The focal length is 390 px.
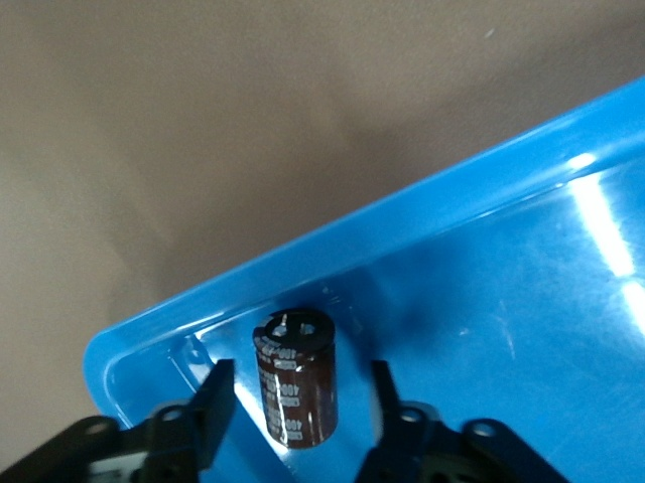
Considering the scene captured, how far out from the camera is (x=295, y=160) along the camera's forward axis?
0.445ft

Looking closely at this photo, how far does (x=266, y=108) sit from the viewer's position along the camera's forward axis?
131mm

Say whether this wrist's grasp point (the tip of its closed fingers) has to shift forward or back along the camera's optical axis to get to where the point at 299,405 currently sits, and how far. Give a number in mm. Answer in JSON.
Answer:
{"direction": "back", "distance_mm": 31}

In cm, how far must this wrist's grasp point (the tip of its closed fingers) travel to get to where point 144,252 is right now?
9.2

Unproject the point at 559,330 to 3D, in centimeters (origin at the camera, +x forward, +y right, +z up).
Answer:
(12.9, 7.8, -2.8)

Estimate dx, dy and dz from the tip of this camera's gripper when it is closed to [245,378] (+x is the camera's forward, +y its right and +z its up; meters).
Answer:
(0.016, -0.027, 0.000)

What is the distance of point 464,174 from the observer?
89mm

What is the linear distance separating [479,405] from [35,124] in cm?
21.2

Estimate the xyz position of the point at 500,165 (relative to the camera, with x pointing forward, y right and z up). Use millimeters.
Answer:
(86, 39, 18)

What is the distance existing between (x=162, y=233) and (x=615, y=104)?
15.5cm

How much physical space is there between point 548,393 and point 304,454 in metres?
0.114

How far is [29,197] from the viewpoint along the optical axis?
0.584 ft

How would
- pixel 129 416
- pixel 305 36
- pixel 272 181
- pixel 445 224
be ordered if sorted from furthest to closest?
pixel 129 416 → pixel 272 181 → pixel 305 36 → pixel 445 224

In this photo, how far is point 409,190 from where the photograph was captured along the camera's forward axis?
0.095 metres

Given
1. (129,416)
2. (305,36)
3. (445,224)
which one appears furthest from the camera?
(129,416)

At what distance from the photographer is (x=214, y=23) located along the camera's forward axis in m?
0.125

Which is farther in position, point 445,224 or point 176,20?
point 176,20

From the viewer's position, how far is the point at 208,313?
5.05 inches

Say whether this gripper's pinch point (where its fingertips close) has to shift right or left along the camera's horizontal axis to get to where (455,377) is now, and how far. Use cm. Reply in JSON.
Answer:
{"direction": "right", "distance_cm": 5.9}

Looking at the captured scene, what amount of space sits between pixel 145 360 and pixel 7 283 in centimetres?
10.2

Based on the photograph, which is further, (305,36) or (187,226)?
(187,226)

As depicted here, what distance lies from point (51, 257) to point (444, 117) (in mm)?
189

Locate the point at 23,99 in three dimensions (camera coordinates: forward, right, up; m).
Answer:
(0.158, -0.123, 0.060)

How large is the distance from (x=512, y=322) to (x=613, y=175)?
0.179ft

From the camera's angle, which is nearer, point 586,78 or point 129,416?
point 586,78

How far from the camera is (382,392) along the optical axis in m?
0.131

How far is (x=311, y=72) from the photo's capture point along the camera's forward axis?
0.403 ft
